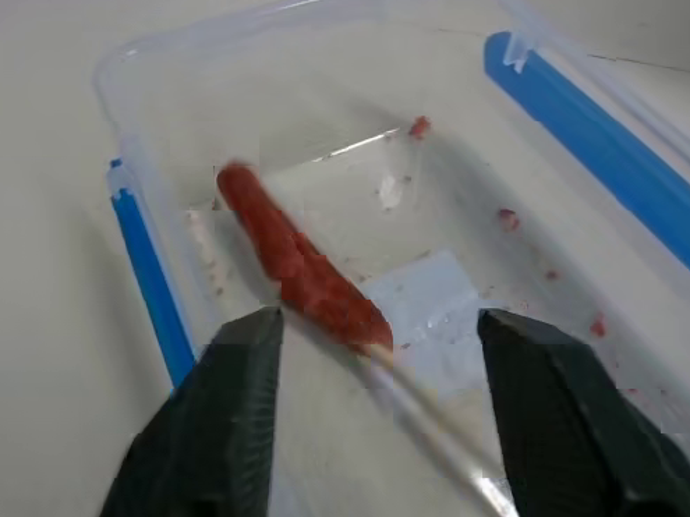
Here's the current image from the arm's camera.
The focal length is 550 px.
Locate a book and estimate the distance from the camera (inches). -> I don't see any book in this image.
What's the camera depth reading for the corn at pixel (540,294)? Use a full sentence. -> I don't see any corn in this image.
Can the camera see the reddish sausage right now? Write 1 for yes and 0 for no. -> 1
